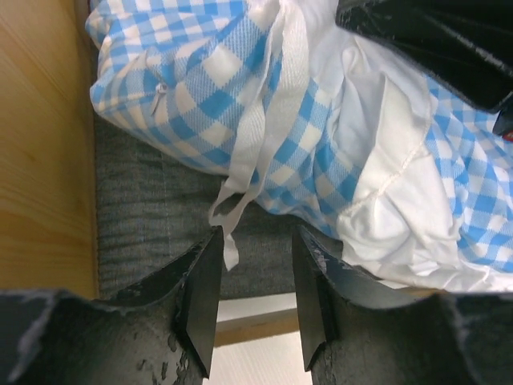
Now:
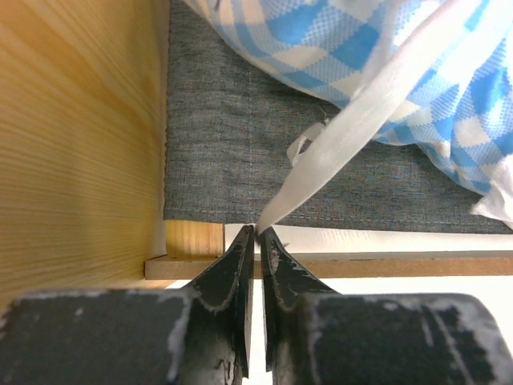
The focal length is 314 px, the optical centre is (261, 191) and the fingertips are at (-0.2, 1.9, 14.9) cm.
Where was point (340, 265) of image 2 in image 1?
[243, 331]
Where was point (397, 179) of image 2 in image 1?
[287, 251]
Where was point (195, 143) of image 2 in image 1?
[123, 247]
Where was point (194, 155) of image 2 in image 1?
[122, 256]
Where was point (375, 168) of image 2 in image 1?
[269, 246]
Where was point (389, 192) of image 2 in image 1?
[281, 262]
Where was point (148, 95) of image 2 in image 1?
[80, 217]
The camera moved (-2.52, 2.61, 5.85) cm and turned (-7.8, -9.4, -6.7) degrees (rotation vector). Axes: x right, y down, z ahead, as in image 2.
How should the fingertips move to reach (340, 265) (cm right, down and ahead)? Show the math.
Match in image 1: (243, 331)
Lens distortion: small
Without the rotation = (243, 331) rotated by (7.8, 9.4, 6.7) degrees = (281, 283)
Shift in x = 281 − 340 = -59 px
Pixels from centre = 281 − 261 = 20 px
Depth = (focal length × move right − pixels from centre × move ahead) / shift = (314 × (-2.52) − 20 × 5.85) / (-59) = (-791.28 − 117) / (-59) = -908.28 / (-59) = 15.4 cm
Right of the camera = (x − centre x) × depth / focal length = (340 − 261) × 15.4 / 314 = 3.9 cm
Down from the camera = (y − centre y) × depth / focal length = (265 − 191) × 15.4 / 314 = 3.6 cm
Offset = (right, down, depth) − fingertips = (3.9, 3.6, 15.4) − (-0.2, 1.9, 14.9) = (4.1, 1.7, 0.5) cm
Would the fingertips close on that exact spot? maybe
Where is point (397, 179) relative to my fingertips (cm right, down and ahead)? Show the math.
Match in image 1: (287, 251)
Lens distortion: small
Without the rotation = (287, 251) rotated by (7.8, 9.4, 6.7) degrees = (334, 214)
Shift in x = 334 − 397 = -63 px
Pixels from centre = 334 − 261 = 73 px
Depth = (focal length × move right − pixels from centre × move ahead) / shift = (314 × (-2.52) − 73 × 5.85) / (-63) = (-791.28 − 427.05) / (-63) = -1218.33 / (-63) = 19.3 cm
Right of the camera = (x − centre x) × depth / focal length = (397 − 261) × 19.3 / 314 = 8.4 cm
Down from the camera = (y − centre y) × depth / focal length = (179 − 191) × 19.3 / 314 = -0.7 cm
Offset = (right, down, depth) − fingertips = (8.4, -0.7, 19.3) − (-0.2, 1.9, 14.9) = (8.6, -2.6, 4.4) cm
Would the fingertips close on that exact spot? no
